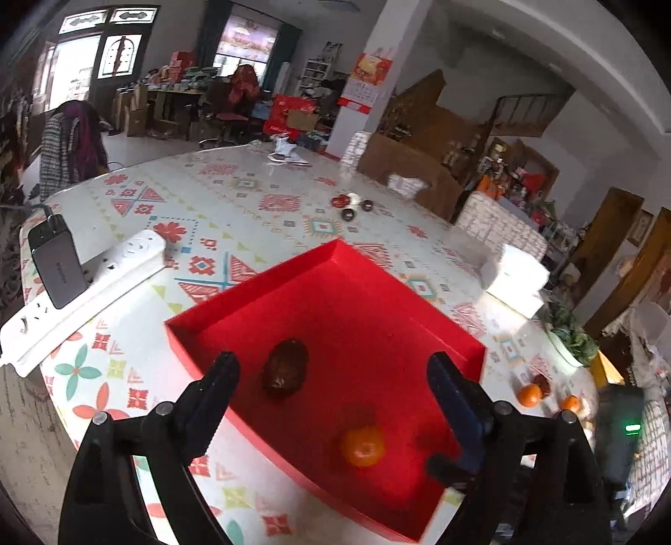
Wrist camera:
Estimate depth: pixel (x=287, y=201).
Approx. 0.436 m.

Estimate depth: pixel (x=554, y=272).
Approx. 2.787 m.

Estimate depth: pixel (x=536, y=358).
Approx. 0.339 m.

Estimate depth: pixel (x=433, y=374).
Approx. 0.095 m.

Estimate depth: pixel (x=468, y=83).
Approx. 3.035 m.

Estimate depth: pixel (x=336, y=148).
Approx. 2.401 m.

